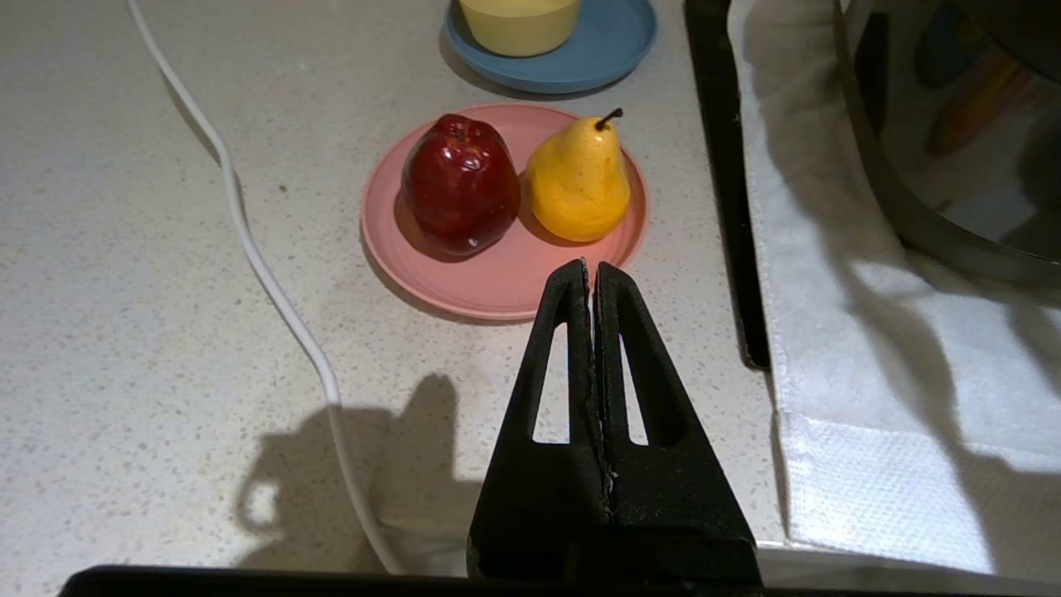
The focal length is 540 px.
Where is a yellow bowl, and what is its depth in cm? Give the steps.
Pixel: (520, 27)
Opposite edges: (469, 28), (573, 28)
Size in the image = 573 − 469 = 104 px
Physical size ≈ 9.4 cm
Distance = focal length × physical size ÷ size in the image = 540 × 9.4 ÷ 104 = 48.8 cm
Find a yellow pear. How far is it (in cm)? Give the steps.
Pixel: (576, 172)
Opposite edges: (571, 124), (583, 241)
Size in the image = √((583 − 571)² + (241 − 124)²) = 118 px
Physical size ≈ 7.8 cm
Distance = focal length × physical size ÷ size in the image = 540 × 7.8 ÷ 118 = 35.7 cm
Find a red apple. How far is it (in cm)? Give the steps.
Pixel: (458, 175)
Opposite edges: (429, 130), (495, 240)
Size in the image = √((495 − 429)² + (240 − 130)²) = 128 px
Physical size ≈ 7.8 cm
Distance = focal length × physical size ÷ size in the image = 540 × 7.8 ÷ 128 = 32.9 cm
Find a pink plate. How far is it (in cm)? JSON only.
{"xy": [484, 287], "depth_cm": 36.3}
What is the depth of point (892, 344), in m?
0.342
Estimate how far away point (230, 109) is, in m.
0.457
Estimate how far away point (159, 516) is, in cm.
28.6
